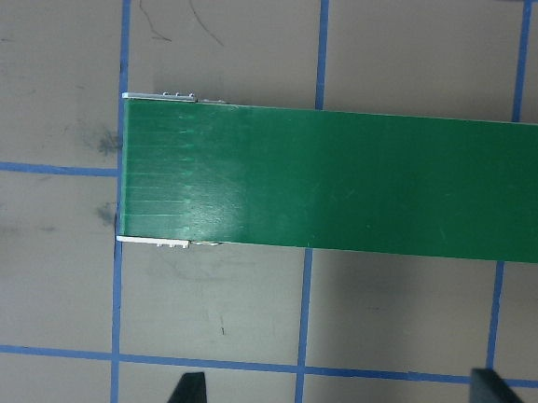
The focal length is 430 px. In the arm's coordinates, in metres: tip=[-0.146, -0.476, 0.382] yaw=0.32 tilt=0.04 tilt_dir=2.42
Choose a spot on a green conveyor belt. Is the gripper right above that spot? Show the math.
Green conveyor belt: pixel (438, 187)
Where the gripper would land: (317, 250)
Gap right in the picture ≈ 0.130 m
Gap up in the picture ≈ 0.077 m
Picture right, in the arm's axes = (cos(yaw), sin(yaw)) = (cos(0.32), sin(0.32)) = (0.949, 0.315)
Picture up, in the arm's axes = (-sin(yaw), cos(yaw)) = (-0.315, 0.949)
Move = gap right × picture right + gap up × picture up = 0.130 × (0.949, 0.315) + 0.077 × (-0.315, 0.949) = (0.099, 0.114) m
New position = tip + move = (-0.146, -0.476) + (0.099, 0.114) = (-0.047, -0.362) m
Distance to move = √(0.099² + 0.114²) = 0.151 m
Lined up (within 0.02 m)? 0.151 ≥ 0.02, so no
